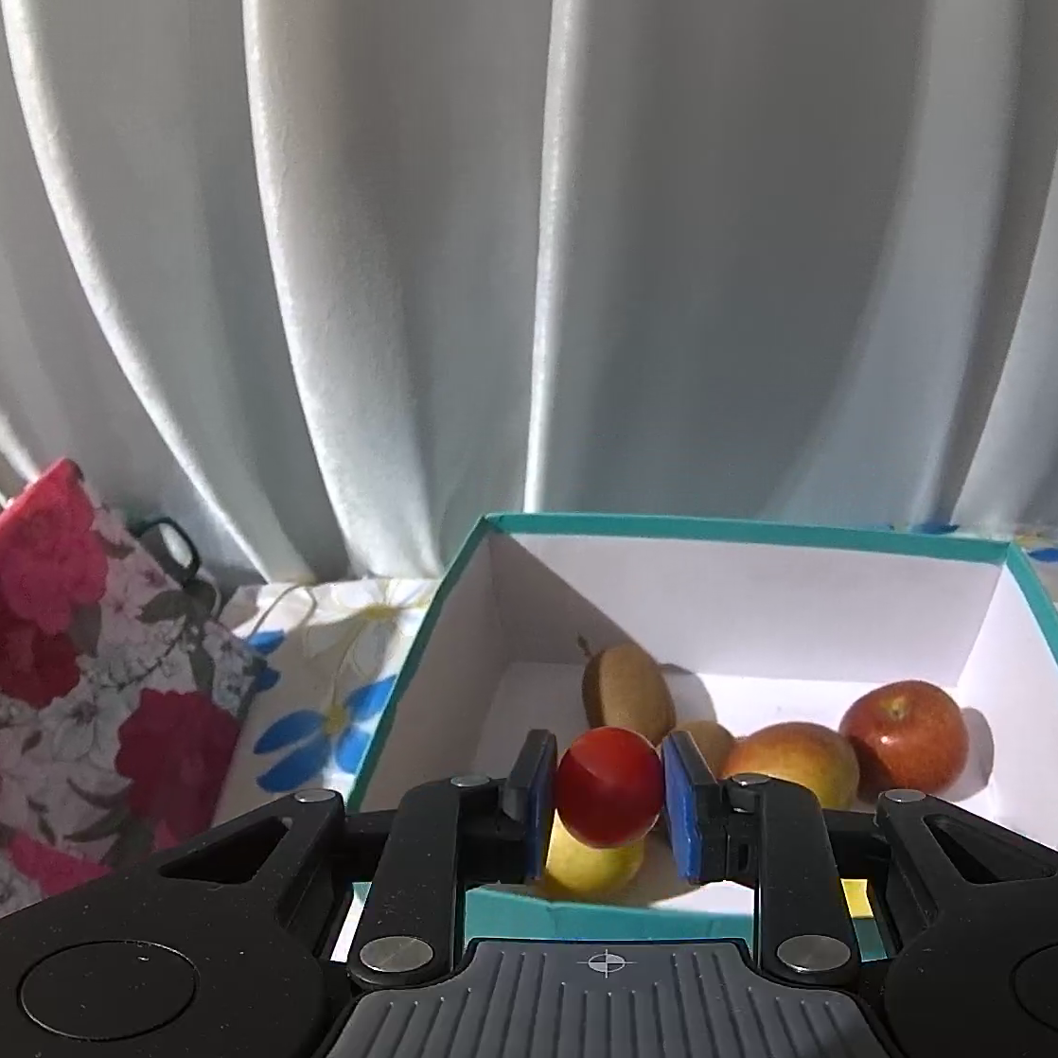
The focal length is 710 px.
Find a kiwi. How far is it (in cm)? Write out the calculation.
Location: (626, 689)
Edge pixels: (583, 708), (667, 687)
Apparent span = sqrt((667 - 583)**2 + (708 - 687)**2) = 87 px
Physical span ~ 4.5 cm
Distance = focal length * physical span / apparent span = 710 * 4.5 / 87 = 36.7 cm
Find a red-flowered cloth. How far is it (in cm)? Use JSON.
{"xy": [16, 673], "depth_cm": 25.8}
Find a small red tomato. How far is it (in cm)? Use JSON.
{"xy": [608, 786], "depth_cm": 12.8}
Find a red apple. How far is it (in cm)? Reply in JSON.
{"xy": [906, 734], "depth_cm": 31.2}
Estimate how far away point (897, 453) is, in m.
0.492
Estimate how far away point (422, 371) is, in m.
0.393
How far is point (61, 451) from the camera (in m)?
0.417
